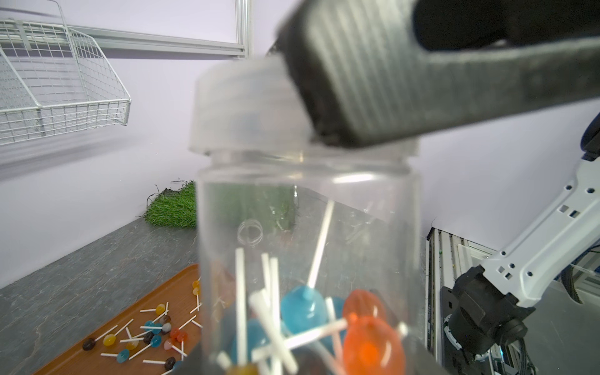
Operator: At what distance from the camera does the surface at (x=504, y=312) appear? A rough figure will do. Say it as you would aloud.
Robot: twenty-eight centimetres
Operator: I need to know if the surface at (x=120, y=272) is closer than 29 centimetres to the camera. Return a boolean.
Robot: false
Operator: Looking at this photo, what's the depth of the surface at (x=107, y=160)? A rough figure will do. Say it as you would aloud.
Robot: forty-nine centimetres
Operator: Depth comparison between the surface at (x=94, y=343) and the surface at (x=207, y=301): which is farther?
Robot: the surface at (x=94, y=343)
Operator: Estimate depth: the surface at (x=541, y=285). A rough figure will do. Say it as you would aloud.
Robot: twenty-seven centimetres
